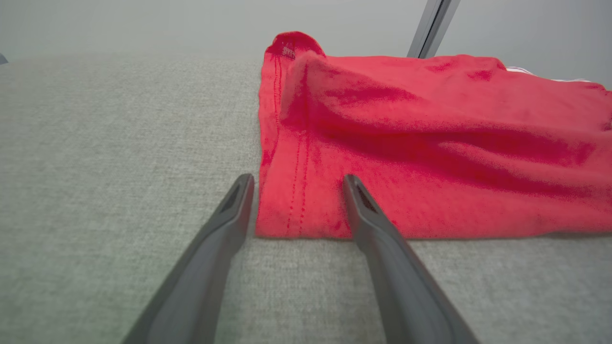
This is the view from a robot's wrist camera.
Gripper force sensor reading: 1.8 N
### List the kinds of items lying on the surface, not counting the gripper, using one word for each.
Cloth

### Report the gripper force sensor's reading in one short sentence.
The gripper force sensor reads 1.8 N.

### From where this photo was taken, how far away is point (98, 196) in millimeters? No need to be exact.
105

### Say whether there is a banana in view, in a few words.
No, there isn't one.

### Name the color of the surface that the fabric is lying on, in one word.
Grey

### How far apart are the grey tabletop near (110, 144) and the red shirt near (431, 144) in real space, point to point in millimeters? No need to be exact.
175

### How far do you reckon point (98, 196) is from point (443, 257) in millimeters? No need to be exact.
154

